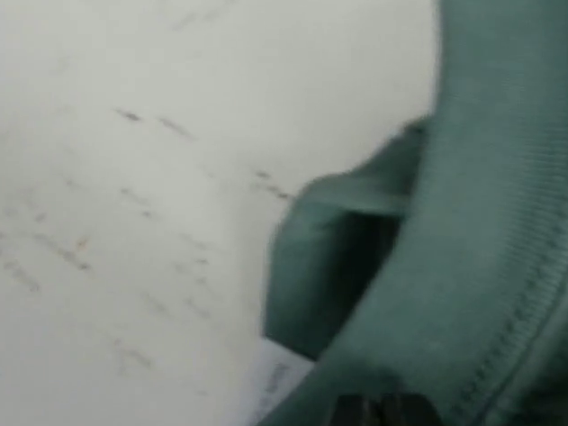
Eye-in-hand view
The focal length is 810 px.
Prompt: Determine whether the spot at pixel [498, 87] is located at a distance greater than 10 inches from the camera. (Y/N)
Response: N

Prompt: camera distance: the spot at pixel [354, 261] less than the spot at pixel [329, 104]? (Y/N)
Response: Y

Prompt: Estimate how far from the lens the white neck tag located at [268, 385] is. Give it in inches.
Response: about 6.0 inches

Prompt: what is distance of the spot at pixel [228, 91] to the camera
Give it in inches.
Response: about 7.0 inches

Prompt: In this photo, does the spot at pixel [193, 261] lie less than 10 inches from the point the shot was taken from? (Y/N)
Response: Y

